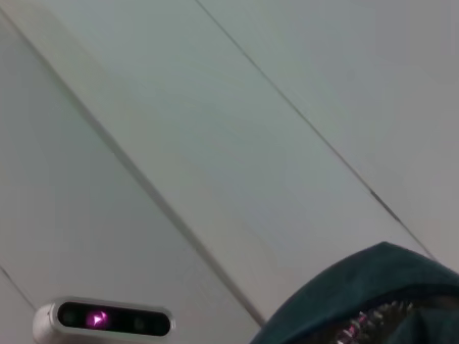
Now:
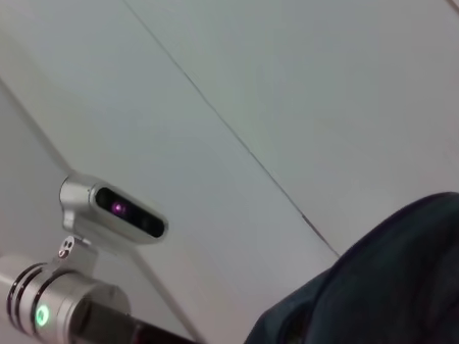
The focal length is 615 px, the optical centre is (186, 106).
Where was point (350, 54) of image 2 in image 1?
[433, 3]
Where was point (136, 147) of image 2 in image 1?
[183, 124]
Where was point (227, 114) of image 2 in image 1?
[283, 84]
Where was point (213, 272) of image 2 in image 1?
[273, 254]
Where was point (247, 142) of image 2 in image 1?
[306, 114]
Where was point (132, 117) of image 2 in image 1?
[177, 92]
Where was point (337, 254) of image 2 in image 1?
[415, 238]
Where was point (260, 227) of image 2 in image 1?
[324, 208]
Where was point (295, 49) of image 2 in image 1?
[362, 2]
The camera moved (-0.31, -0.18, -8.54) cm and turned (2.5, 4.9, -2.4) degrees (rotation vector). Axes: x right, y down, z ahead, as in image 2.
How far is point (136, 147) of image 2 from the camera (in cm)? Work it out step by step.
In image 1: (183, 124)
Lens distortion: small
Corrected for the turn = (183, 124) rotated by (-2.5, -4.9, 2.4) degrees = (129, 150)
Shift in x = 129 - 136 = -7 px, too small to triangulate
Estimated depth ≈ 104.1 cm
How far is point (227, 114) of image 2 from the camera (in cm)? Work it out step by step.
In image 1: (283, 84)
Lens distortion: small
Corrected for the turn = (283, 84) rotated by (-2.5, -4.9, 2.4) degrees = (230, 114)
Shift in x = 230 - 227 = 3 px, too small to triangulate
Estimated depth ≈ 78.6 cm
